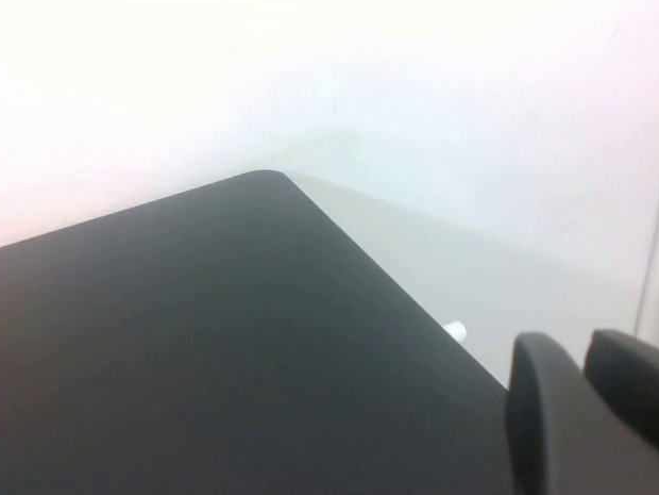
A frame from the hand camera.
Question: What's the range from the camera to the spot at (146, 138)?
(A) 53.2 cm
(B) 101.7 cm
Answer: (A)

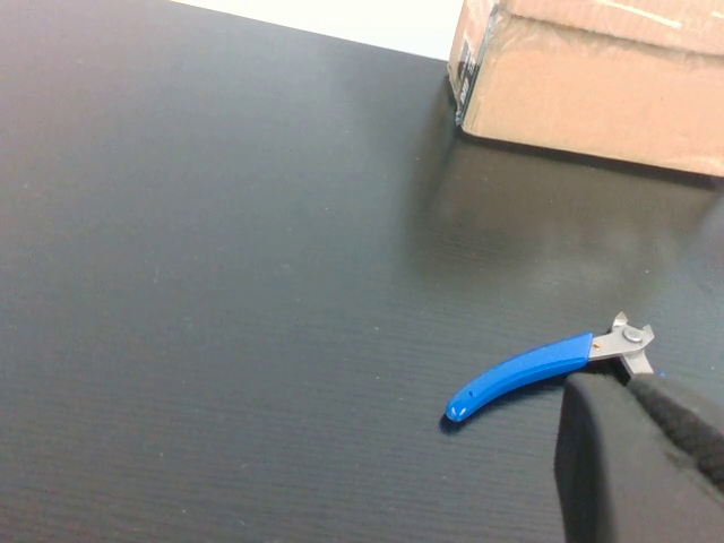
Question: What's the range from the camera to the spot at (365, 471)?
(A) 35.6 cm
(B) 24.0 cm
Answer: (B)

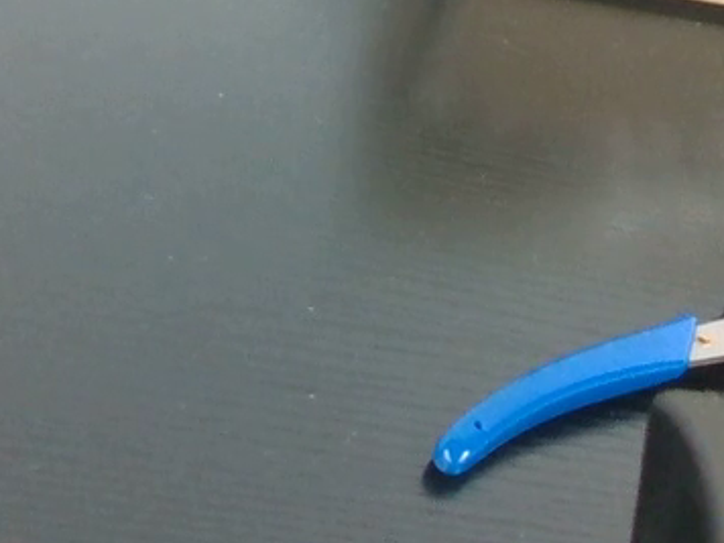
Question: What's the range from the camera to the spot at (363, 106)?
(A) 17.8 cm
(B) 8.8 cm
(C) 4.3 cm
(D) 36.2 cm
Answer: (D)

